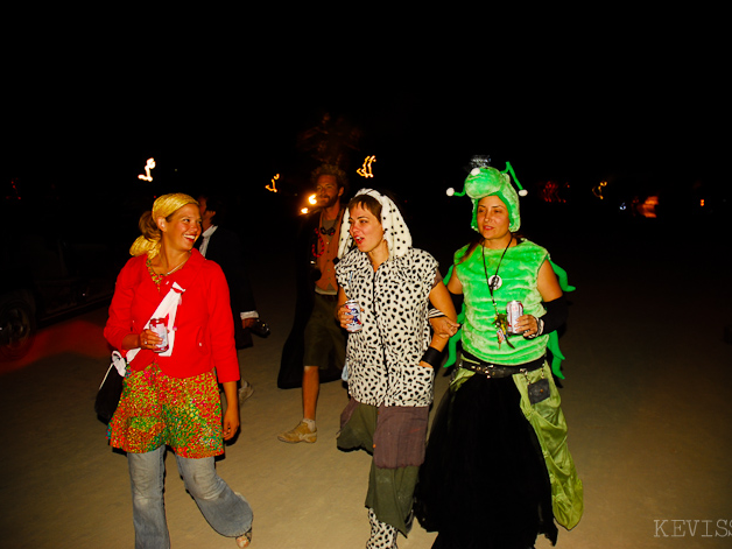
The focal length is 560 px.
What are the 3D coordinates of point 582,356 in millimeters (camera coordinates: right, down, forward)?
(2827, 1065, 7214)

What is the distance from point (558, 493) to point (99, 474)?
3.39m

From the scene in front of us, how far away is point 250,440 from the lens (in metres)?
4.92

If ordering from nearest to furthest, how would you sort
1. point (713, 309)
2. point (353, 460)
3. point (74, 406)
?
1. point (353, 460)
2. point (74, 406)
3. point (713, 309)

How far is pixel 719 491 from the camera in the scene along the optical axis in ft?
12.8

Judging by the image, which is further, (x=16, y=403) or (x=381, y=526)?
(x=16, y=403)

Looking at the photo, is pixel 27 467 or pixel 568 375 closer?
pixel 27 467

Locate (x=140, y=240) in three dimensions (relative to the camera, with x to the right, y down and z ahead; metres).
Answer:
(-1.23, -0.18, 3.08)

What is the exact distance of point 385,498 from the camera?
316cm

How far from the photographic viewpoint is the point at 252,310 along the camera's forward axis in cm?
498

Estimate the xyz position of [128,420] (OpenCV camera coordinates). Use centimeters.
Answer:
(-124, 76, 296)

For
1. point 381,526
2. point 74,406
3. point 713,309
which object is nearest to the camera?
point 381,526

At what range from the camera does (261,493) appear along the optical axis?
4.03 metres

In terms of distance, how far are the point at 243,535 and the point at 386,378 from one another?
1.31m

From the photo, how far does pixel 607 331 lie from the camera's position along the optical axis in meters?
8.42

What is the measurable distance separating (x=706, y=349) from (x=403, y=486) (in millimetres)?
6136

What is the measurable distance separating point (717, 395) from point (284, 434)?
177 inches

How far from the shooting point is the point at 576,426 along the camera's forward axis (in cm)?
506

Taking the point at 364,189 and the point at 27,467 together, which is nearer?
the point at 364,189

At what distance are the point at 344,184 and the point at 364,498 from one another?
2475 mm

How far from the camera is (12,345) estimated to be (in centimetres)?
729

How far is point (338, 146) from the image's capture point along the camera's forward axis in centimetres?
526

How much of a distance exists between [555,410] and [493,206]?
4.27ft
